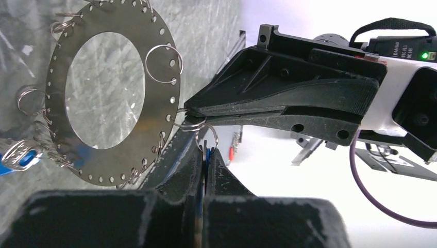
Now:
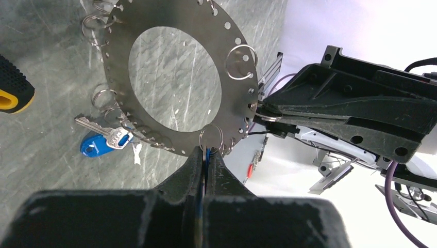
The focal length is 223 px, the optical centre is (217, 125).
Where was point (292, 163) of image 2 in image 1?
[272, 139]
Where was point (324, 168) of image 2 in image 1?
[302, 140]
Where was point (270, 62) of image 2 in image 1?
[233, 41]
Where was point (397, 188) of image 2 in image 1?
[368, 147]
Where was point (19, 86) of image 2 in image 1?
out of view
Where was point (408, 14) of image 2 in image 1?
out of view
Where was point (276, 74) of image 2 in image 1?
hidden
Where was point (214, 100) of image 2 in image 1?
hidden
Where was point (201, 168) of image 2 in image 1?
on the gripper
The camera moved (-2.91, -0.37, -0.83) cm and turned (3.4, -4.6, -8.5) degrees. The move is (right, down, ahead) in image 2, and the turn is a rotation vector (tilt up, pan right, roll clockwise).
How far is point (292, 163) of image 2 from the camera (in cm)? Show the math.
Same point in image 1: (272, 139)
Lens distortion: small
With the camera's turn undone = (272, 139) rotated by (-3.4, 4.6, 8.5) degrees = (288, 162)
Shift in x = 288 - 292 = -4 px, too small to triangulate
Depth by eye: about 129.4 cm
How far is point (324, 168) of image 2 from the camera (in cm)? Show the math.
Same point in image 1: (302, 140)
Lens distortion: small
With the camera's turn undone = (302, 140) rotated by (-3.4, 4.6, 8.5) degrees = (320, 168)
Shift in x = 320 - 324 = -4 px, too small to triangulate
Depth by eye: about 101.4 cm
